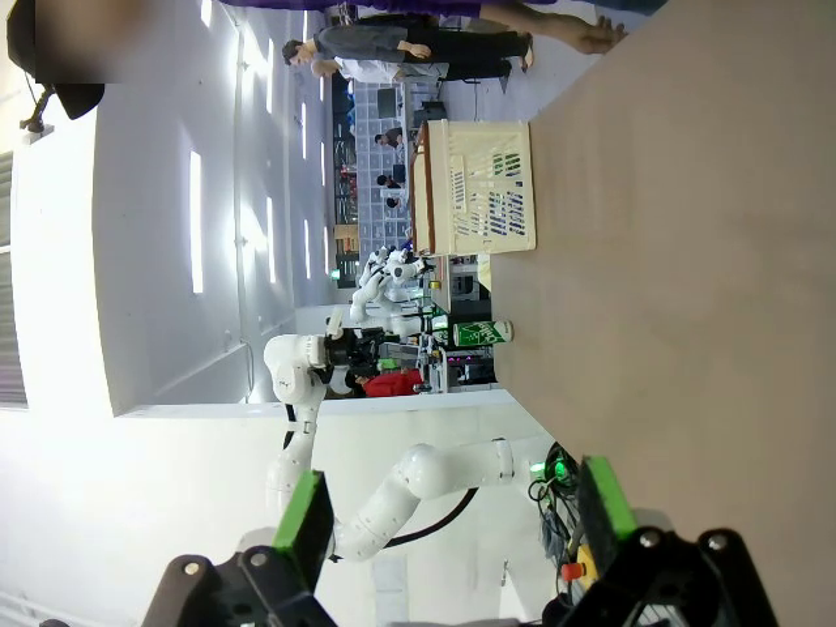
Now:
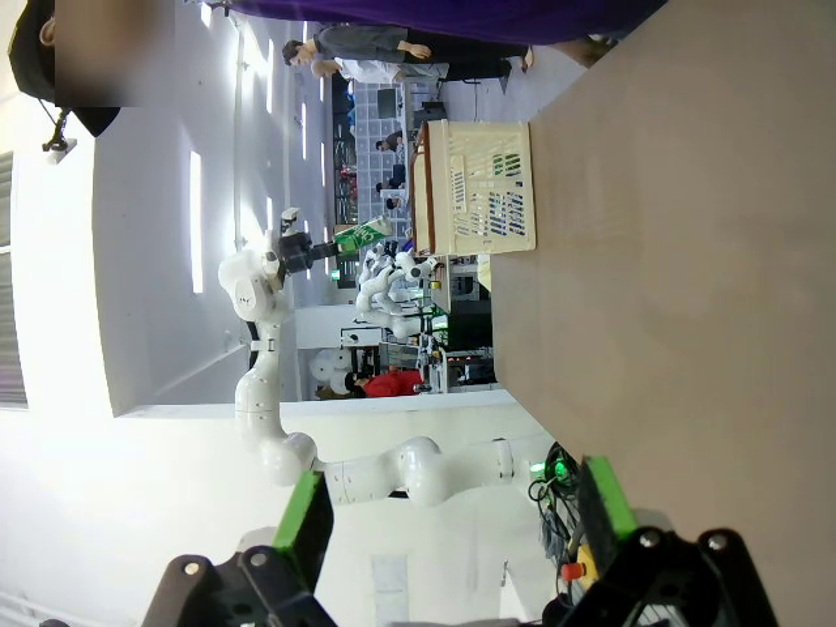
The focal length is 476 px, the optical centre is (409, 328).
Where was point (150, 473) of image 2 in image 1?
[150, 473]
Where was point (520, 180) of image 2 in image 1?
[520, 180]
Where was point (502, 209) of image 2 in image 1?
[502, 209]
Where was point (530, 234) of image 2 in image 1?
[530, 234]
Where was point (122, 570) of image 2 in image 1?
[122, 570]
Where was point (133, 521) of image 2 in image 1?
[133, 521]
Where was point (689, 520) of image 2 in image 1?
[688, 520]
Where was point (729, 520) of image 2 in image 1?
[729, 521]
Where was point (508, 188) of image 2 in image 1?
[508, 188]
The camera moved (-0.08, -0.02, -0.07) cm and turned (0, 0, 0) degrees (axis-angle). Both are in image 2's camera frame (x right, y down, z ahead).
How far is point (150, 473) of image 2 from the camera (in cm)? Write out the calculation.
Match in image 1: (150, 473)
Lens distortion: too large to triangulate
Estimated depth: about 154.4 cm
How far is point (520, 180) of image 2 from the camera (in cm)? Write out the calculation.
Match in image 1: (520, 180)
Lens distortion: small
Without the rotation = (520, 180) rotated by (0, 0, 0) degrees = (520, 180)
Disparity in x = 520 - 520 = 0 px, too small to triangulate
Estimated depth: about 80.2 cm
